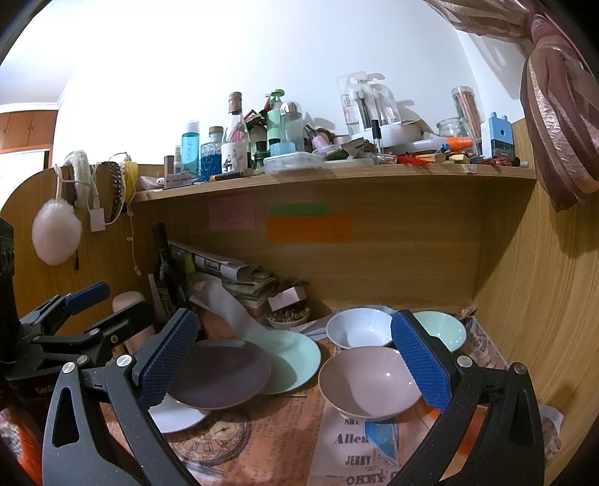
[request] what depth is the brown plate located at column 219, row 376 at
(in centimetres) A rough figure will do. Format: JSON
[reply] {"answer_cm": 34}
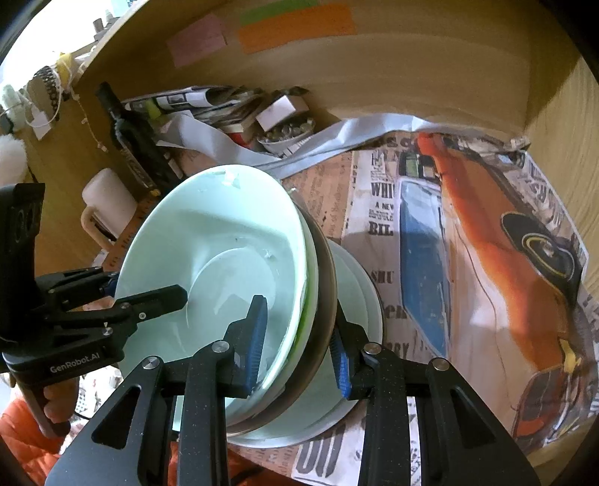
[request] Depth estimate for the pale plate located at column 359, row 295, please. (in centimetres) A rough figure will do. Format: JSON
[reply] {"answer_cm": 16}
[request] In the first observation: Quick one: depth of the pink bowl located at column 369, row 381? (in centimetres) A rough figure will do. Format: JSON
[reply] {"answer_cm": 32}
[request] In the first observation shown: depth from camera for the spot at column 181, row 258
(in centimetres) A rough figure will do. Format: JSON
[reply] {"answer_cm": 49}
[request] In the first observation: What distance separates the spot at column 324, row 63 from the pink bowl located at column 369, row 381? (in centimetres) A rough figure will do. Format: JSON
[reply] {"answer_cm": 67}
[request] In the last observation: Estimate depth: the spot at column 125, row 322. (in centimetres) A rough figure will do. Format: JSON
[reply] {"answer_cm": 10}
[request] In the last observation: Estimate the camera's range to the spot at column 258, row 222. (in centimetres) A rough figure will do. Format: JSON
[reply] {"answer_cm": 14}
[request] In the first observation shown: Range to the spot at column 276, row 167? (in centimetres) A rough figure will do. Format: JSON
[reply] {"answer_cm": 29}
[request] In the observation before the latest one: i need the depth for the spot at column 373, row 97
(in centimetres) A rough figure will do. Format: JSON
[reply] {"answer_cm": 37}
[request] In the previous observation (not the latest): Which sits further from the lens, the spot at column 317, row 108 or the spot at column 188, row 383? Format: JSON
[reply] {"answer": "spot at column 317, row 108"}
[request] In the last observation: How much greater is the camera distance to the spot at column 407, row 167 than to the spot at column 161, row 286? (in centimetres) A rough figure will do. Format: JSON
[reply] {"answer_cm": 14}
